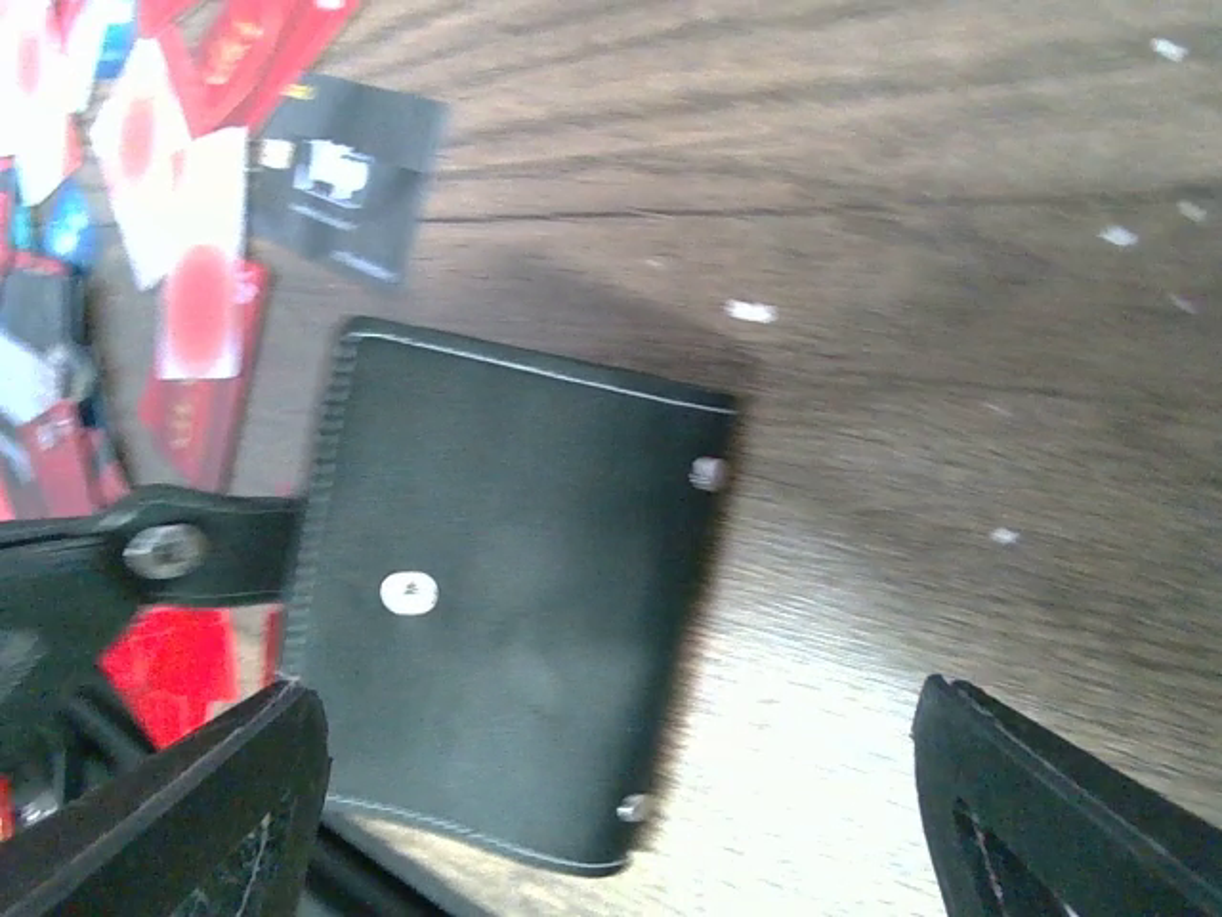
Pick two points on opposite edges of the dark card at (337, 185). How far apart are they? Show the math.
Physical size ≈ 5.3 cm
Edge pixels: (317, 260), (364, 85)
Apparent size = √((364 - 317)² + (260 - 85)²) = 181 px
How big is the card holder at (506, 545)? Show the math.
Physical size ≈ 10.2 cm
Edge pixels: (441, 831), (542, 357)
Apparent size = √((542 - 441)² + (831 - 357)²) = 485 px
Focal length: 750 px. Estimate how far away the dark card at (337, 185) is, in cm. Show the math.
Depth = focal length × physical size / apparent size = 750 × 5.3 / 181 = 22.0 cm
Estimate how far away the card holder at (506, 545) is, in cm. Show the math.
Depth = focal length × physical size / apparent size = 750 × 10.2 / 485 = 15.8 cm
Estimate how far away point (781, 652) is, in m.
0.14
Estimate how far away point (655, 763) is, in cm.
15.9
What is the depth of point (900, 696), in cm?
13.3
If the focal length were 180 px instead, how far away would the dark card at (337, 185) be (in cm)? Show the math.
Depth = focal length × physical size / apparent size = 180 × 5.3 / 181 = 5.3 cm
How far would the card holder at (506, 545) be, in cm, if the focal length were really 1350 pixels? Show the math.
Depth = focal length × physical size / apparent size = 1350 × 10.2 / 485 = 28.4 cm
